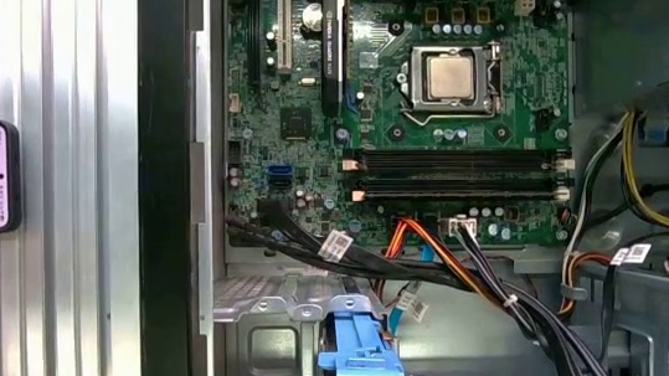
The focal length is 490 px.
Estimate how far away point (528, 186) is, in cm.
34.4
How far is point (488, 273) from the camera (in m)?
0.30
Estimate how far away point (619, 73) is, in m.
0.30
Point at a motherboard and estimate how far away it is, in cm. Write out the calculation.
Pixel: (400, 40)
Endpoints: (227, 80), (569, 80)
Span in the image = 569 - 227 = 342 px
True span ~ 24.4 cm
Distance from the camera = focal length * true span / span in the image = 490 * 24.4 / 342 = 35.0 cm
